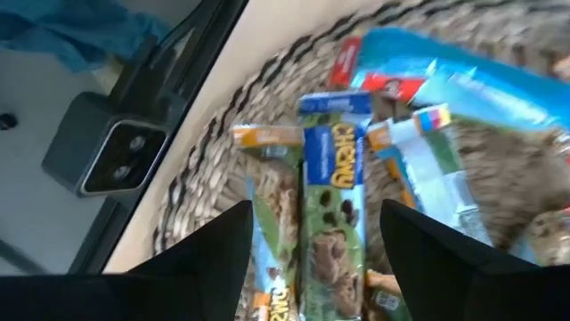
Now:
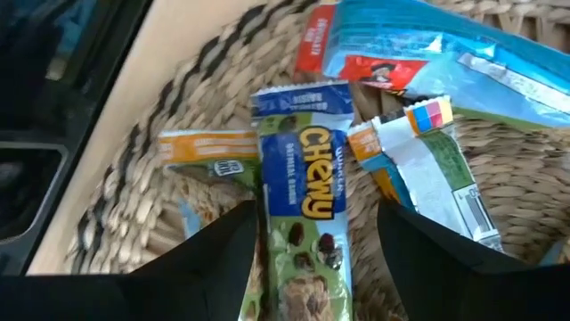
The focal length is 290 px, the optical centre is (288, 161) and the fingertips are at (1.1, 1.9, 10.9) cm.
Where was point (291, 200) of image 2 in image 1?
[323, 173]
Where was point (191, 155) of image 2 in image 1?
[251, 141]
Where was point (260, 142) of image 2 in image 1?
[303, 132]
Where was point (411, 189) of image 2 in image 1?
[412, 173]
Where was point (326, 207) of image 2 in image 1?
[348, 179]
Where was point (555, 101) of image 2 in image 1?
[522, 110]
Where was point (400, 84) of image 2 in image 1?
[408, 94]
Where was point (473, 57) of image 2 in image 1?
[460, 76]
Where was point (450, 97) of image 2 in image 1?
[447, 105]
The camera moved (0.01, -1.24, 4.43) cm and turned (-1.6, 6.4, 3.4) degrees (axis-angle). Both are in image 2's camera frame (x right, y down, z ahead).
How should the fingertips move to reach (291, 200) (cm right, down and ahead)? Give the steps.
Match in image 1: (323, 173)
Lens distortion: small
With the camera's turn undone = (323, 173) rotated by (1.6, -6.4, -3.4) degrees = (291, 164)
Parallax in y = 164 - 200 = -36 px
Pixels from centre = 164 - 161 = 3 px
Depth = (focal length * move down - pixels from centre * move ahead) / parallax = (290 * (-1.24) - 3 * 4.43) / (-36) = (-359.6 - 13.29) / (-36) = -372.89 / (-36) = 10.4 cm
Right of the camera = (x - centre x) * depth / focal length = (291 - 288) * 10.4 / 290 = 0.1 cm
Down from the camera = (y - centre y) * depth / focal length = (200 - 161) * 10.4 / 290 = 1.4 cm
From the fingertips = (right, down, depth) - fingertips = (0.1, 1.4, 10.4) - (1.1, 1.9, 10.9) = (-1.0, -0.5, -0.5) cm
Is that point where the fingertips would close? yes
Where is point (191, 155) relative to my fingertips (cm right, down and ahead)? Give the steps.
Match in image 1: (251, 141)
Lens distortion: small
With the camera's turn undone = (251, 141) rotated by (1.6, -6.4, -3.4) degrees = (216, 136)
Parallax in x = 216 - 191 = 25 px
Pixels from centre = 216 - 288 = -72 px
Depth = (focal length * move right - pixels from centre * move ahead) / parallax = (290 * 0.01 - (-72) * 4.43) / 25 = (2.9 - (-318.96)) / 25 = 321.86 / 25 = 12.9 cm
Right of the camera = (x - centre x) * depth / focal length = (191 - 288) * 12.9 / 290 = -4.3 cm
Down from the camera = (y - centre y) * depth / focal length = (155 - 161) * 12.9 / 290 = -0.3 cm
From the fingertips = (right, down, depth) - fingertips = (-4.3, -0.3, 12.9) - (1.1, 1.9, 10.9) = (-5.4, -2.2, 2.0) cm
Is that point where the fingertips would close? no
